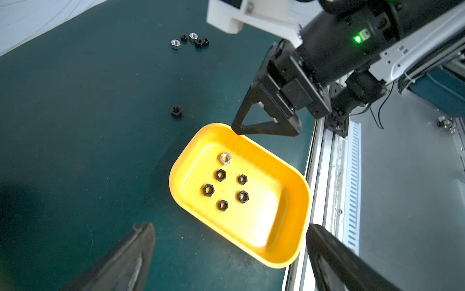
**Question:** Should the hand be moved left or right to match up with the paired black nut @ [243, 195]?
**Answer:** I'm going with right.

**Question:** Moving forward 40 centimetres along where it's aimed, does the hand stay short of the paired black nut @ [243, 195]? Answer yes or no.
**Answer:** No.

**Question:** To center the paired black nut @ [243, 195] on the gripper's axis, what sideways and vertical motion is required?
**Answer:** Shift 2.7 centimetres to the right and 15.7 centimetres down.

